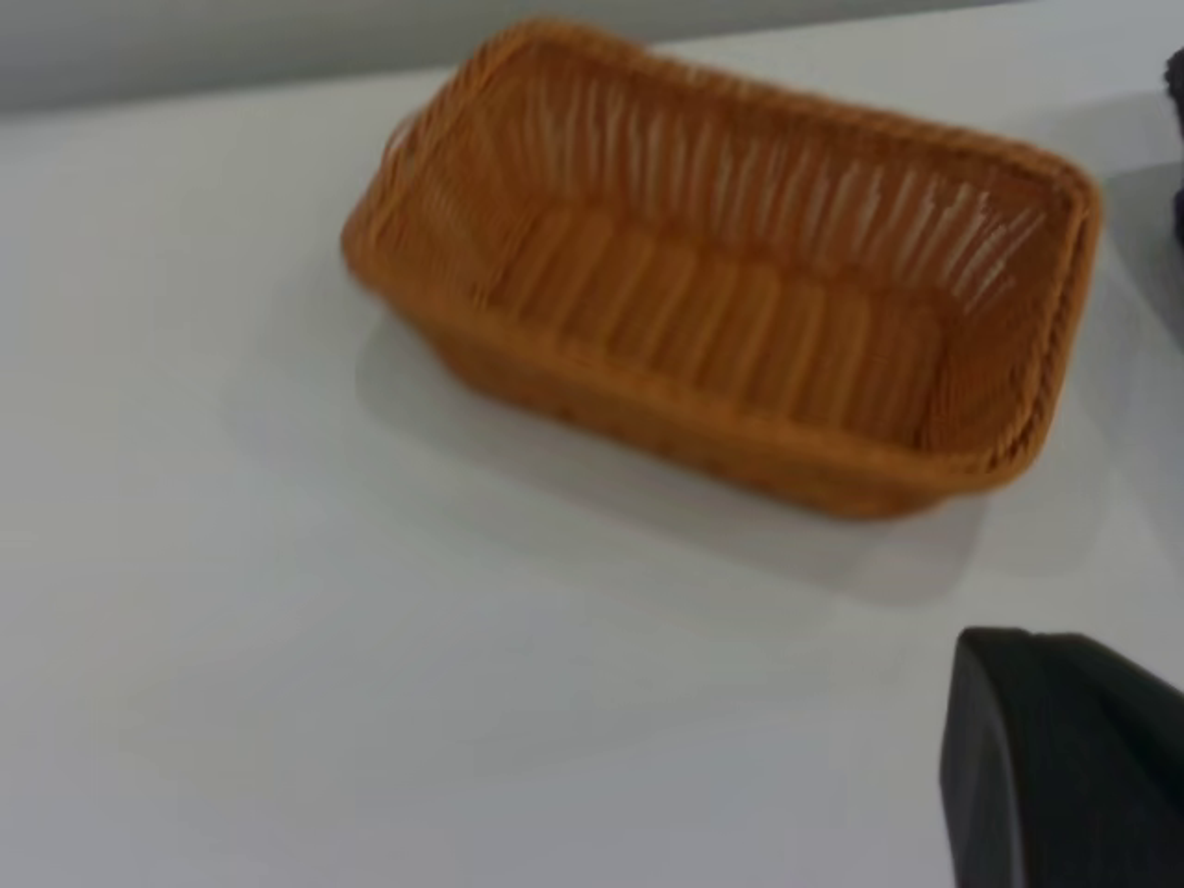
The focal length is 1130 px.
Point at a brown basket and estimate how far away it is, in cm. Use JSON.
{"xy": [803, 296], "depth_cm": 57.3}
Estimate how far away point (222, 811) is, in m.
0.436
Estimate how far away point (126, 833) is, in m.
0.431
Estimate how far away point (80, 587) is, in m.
0.489
